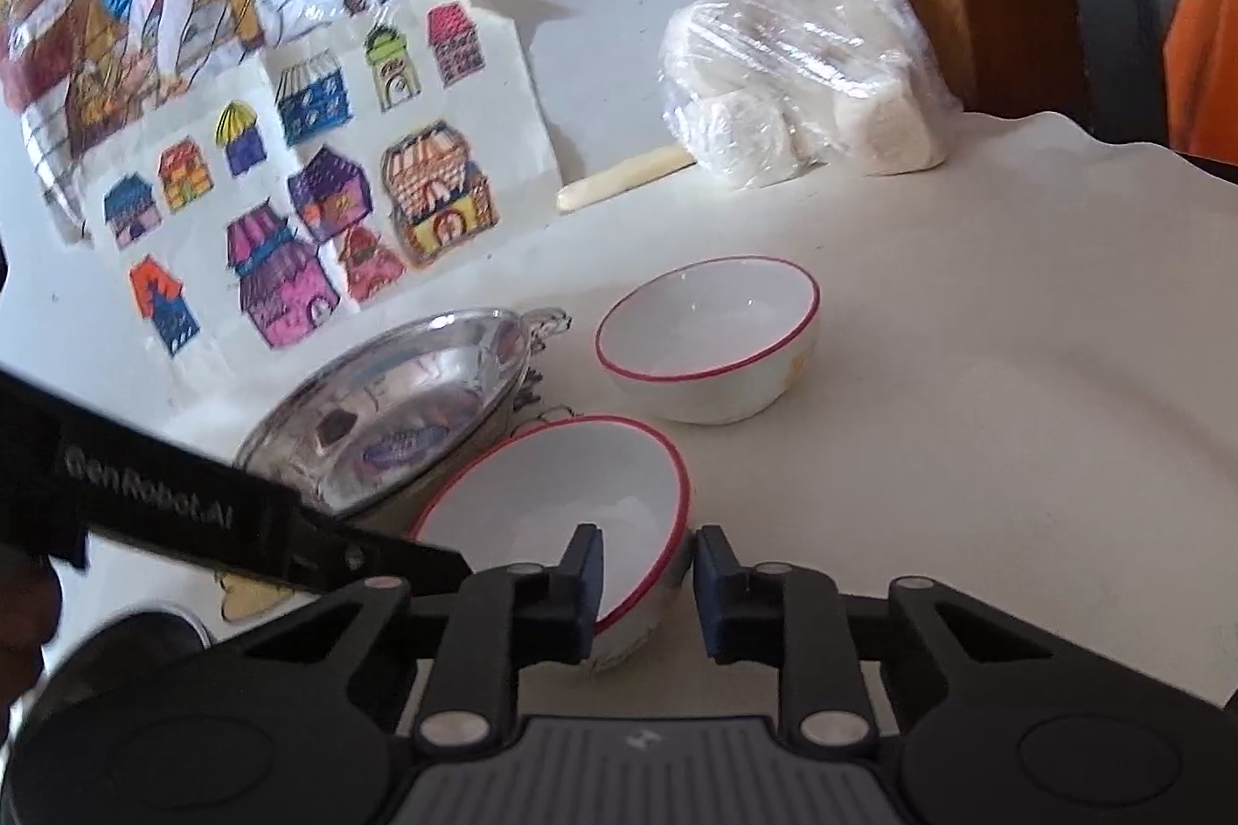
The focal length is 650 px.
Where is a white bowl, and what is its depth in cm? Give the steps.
Position in the image: (707, 343)
Opposite edges: (596, 340), (815, 340)
Span in the image = 815 - 596 = 219 px
Physical span ≈ 8.5 cm
Depth = focal length · physical span / span in the image = 650 · 8.5 / 219 = 25.2 cm
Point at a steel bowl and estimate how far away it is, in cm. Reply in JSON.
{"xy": [377, 430], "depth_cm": 30.5}
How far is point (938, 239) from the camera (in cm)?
31.4
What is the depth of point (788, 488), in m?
0.21
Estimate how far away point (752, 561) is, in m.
0.19
